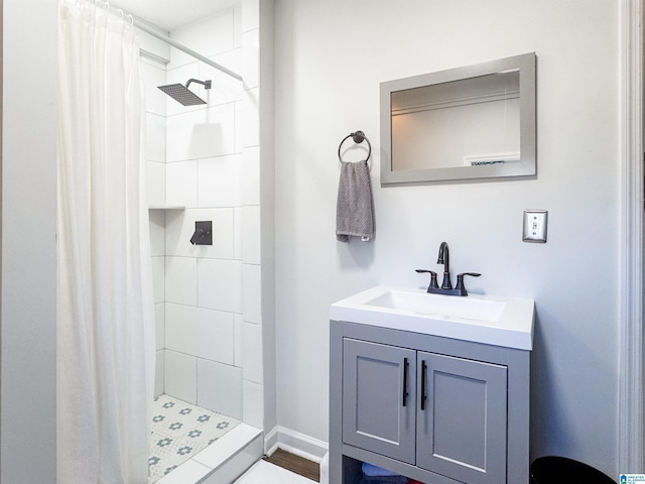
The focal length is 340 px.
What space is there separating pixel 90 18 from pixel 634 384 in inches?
91.8

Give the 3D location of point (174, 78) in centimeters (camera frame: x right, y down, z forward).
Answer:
(-98, -108, 223)

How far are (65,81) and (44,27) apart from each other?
0.28 metres

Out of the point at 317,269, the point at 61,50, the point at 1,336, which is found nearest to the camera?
the point at 1,336

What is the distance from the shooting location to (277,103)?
1910 mm

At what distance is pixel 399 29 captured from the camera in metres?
1.56

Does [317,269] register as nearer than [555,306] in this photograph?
No

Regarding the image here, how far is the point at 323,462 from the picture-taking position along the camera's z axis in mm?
1429

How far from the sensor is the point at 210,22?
2.10m

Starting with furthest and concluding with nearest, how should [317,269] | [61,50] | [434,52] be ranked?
[317,269] > [434,52] > [61,50]

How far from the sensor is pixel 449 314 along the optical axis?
1.39 m

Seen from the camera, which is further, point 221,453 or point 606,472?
point 221,453

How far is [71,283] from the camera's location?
112 cm

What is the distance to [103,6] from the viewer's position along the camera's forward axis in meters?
1.27

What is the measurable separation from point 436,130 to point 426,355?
98 cm

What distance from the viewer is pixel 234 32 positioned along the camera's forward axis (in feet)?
6.62

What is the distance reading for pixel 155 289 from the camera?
225 cm

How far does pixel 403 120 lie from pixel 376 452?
4.51 ft

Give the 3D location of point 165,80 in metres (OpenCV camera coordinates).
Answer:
(-1.05, -1.08, 2.26)

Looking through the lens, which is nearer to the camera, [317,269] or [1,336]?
[1,336]

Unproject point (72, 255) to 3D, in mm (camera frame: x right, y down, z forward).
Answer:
(-835, 45, 1123)

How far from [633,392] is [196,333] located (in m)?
2.14

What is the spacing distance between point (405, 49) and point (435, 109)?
0.32 meters
